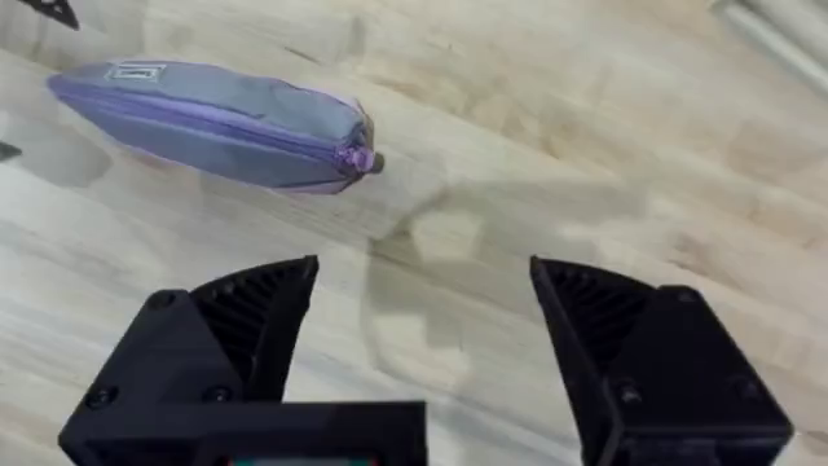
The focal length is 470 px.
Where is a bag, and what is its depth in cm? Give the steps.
Location: (263, 131)
Opposite edges: (204, 170), (226, 70)
Size in pixels = √((226 − 204)² + (170 − 70)²) = 102 px
Real size ≈ 7.2 cm
Distance from the camera = focal length × real size / size in pixels = 470 × 7.2 / 102 = 33.2 cm
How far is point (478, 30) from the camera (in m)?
0.393
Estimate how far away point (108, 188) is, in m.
0.408
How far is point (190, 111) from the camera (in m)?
0.310
